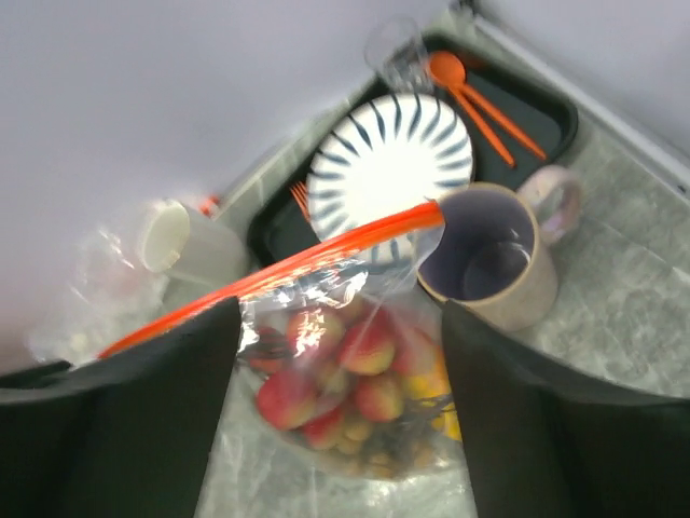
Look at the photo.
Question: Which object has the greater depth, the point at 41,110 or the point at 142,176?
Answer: point at 142,176

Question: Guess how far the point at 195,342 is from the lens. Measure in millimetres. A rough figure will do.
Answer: 109

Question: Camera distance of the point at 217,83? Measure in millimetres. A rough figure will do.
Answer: 490

